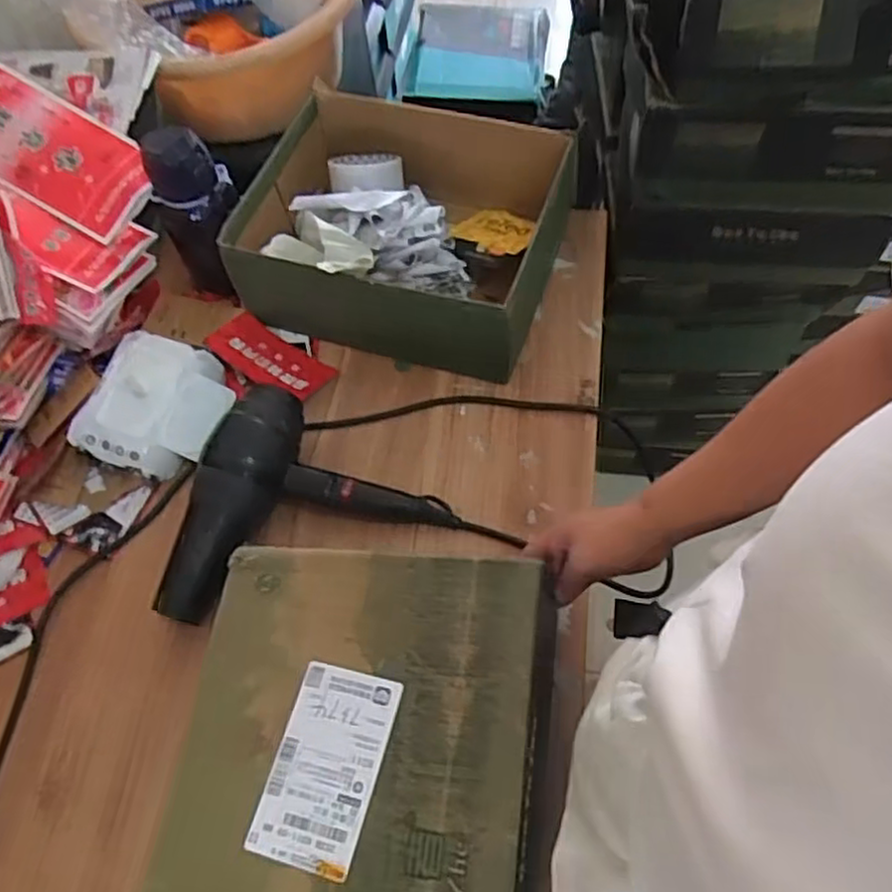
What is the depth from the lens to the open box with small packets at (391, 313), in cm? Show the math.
Edge pixels: (237, 203), (551, 273)
Actual size parallel to the image plane ≈ 36.7 cm
Size in pixels = sqrt((551 - 237)^2 + (273 - 203)^2) = 322 px
Focal length ≈ 710 px
Depth = focal length * actual size / size in pixels = 710 * 36.7 / 322 = 80.9 cm
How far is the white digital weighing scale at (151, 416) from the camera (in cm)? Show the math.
Edge pixels: (190, 345), (115, 468)
Actual size parallel to the image plane ≈ 15.2 cm
Size in pixels = sqrt((190 - 115)^2 + (468 - 345)^2) = 144 px
Depth = focal length * actual size / size in pixels = 710 * 15.2 / 144 = 74.9 cm
